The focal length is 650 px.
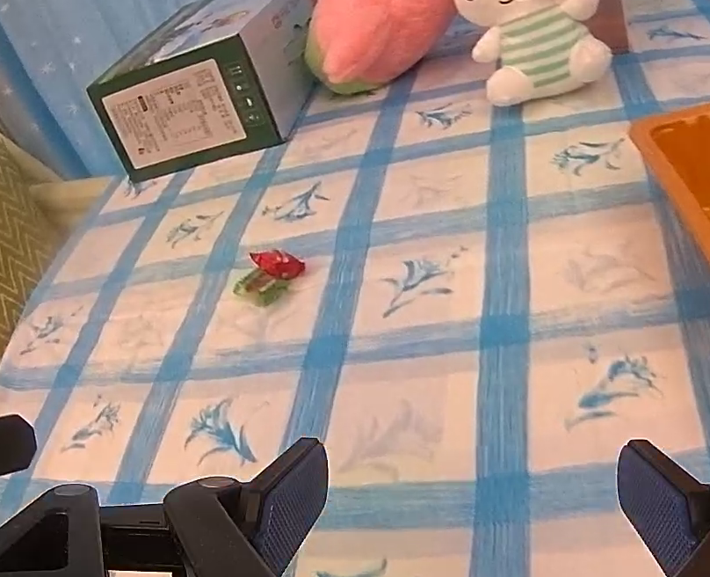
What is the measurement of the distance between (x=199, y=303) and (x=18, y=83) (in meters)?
1.18

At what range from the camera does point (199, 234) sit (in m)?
0.59

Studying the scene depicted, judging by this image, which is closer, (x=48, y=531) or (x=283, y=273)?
(x=48, y=531)

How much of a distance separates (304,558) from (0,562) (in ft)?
0.87

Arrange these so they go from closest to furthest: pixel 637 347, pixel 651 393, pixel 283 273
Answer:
pixel 651 393 → pixel 637 347 → pixel 283 273

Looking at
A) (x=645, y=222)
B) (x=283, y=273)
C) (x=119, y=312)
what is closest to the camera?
(x=645, y=222)

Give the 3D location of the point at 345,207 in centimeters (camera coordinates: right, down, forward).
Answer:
(-0.8, -6.6, 53.4)

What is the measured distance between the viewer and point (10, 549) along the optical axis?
0.241ft

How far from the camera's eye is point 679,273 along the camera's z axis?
362 mm

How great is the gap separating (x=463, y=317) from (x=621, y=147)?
196 mm

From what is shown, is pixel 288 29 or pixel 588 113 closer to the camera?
pixel 588 113

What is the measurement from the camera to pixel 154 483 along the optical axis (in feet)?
1.28

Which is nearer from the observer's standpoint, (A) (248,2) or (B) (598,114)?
(B) (598,114)

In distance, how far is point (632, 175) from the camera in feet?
1.44

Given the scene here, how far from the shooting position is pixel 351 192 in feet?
1.80

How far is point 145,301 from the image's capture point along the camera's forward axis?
1.777 feet

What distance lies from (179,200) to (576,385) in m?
0.46

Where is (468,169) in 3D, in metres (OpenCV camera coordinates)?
(0.089, -0.095, 0.513)

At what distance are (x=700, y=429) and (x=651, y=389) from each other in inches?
1.44

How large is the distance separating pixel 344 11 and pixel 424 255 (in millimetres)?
322

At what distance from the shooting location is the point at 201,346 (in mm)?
472

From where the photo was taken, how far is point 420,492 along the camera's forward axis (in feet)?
1.06

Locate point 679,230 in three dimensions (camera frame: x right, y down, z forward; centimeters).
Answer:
(20.8, -3.9, 38.8)
